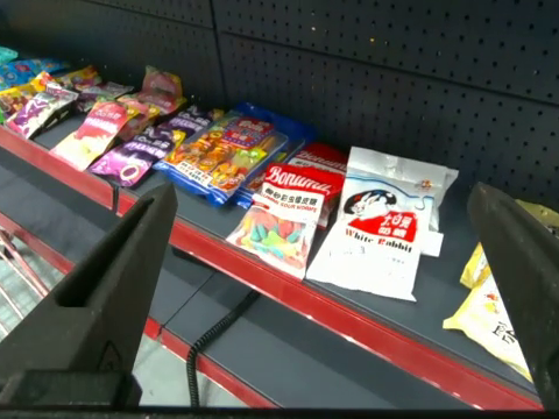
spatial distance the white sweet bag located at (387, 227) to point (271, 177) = 19 cm
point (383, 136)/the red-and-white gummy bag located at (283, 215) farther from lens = point (383, 136)
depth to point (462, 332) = 43 cm
